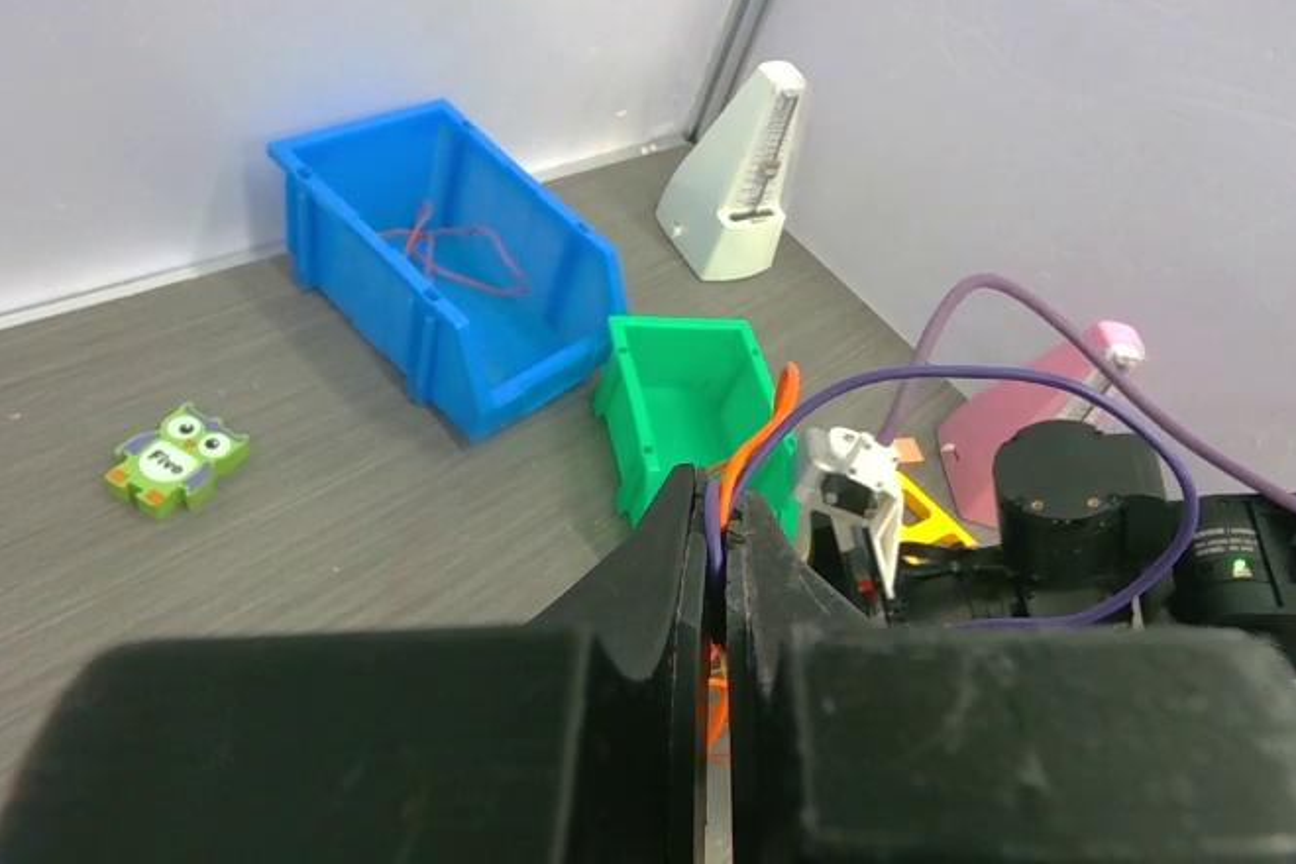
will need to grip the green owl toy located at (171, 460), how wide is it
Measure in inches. 2.7
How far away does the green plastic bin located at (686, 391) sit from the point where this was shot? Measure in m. 0.730
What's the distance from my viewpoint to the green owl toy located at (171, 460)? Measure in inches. 20.4
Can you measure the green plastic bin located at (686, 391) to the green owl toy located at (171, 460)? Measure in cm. 37.4
